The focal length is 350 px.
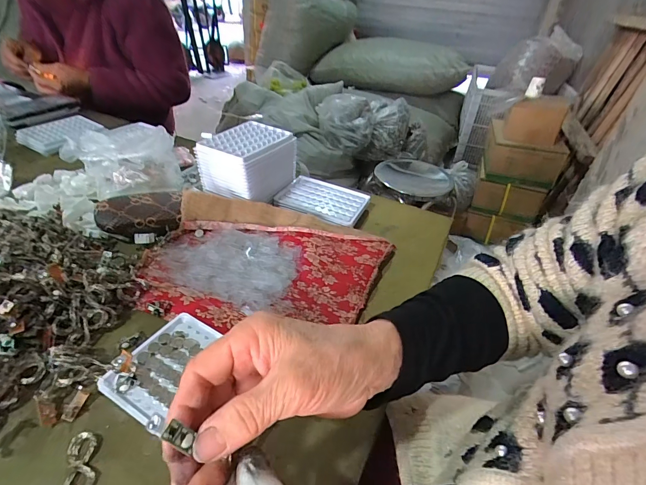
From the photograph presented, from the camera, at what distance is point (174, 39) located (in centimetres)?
97.8

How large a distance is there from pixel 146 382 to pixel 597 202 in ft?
1.253

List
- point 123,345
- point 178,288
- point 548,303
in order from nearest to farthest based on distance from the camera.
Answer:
point 548,303
point 123,345
point 178,288

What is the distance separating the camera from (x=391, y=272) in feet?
1.500

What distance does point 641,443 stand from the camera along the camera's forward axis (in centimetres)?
13.6

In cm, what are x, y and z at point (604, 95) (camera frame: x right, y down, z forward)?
(142.1, -74.2, 174.5)

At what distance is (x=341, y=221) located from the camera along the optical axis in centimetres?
50.8

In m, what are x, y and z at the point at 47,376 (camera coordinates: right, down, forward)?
(-0.236, 0.115, 0.297)

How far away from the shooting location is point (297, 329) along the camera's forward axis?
0.207 metres

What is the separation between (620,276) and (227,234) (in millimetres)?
402

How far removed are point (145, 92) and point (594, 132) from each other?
1891mm

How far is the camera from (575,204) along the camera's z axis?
1.275m

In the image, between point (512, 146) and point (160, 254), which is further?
point (512, 146)

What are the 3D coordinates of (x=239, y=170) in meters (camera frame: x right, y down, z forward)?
(-0.114, -0.098, 0.472)

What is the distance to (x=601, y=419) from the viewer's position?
156 mm

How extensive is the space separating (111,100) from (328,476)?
1.147 meters

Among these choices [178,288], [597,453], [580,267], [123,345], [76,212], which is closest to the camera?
[597,453]

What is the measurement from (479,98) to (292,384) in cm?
268.1

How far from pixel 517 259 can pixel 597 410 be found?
16.0 cm

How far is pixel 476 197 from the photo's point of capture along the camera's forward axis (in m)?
1.660

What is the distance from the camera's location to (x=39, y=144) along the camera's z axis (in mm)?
638

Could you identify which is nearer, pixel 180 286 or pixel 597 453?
pixel 597 453

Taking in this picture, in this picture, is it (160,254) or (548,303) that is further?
(160,254)
